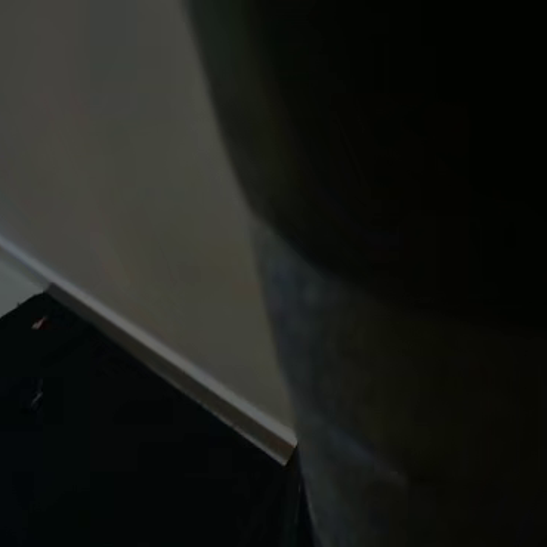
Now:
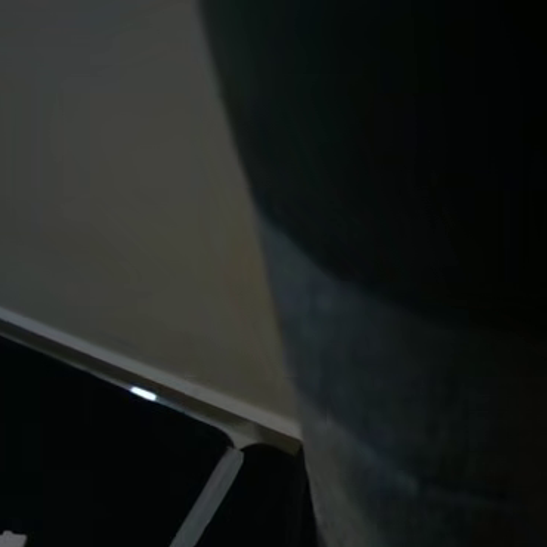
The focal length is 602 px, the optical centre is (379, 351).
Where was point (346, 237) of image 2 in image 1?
moved
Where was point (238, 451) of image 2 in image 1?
hidden
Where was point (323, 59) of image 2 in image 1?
on the gripper
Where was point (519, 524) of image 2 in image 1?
on the gripper
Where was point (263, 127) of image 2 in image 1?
on the gripper
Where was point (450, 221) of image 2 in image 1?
on the gripper
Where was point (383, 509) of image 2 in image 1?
on the gripper
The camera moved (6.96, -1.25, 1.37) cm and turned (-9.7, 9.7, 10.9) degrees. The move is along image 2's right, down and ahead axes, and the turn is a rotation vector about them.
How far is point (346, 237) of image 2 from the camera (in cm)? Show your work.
In image 1: it moved, so can't triangulate
Estimated depth ≈ 4.8 cm
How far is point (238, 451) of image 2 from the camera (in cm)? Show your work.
In image 1: hidden, so can't triangulate
Estimated depth ≈ 73.5 cm
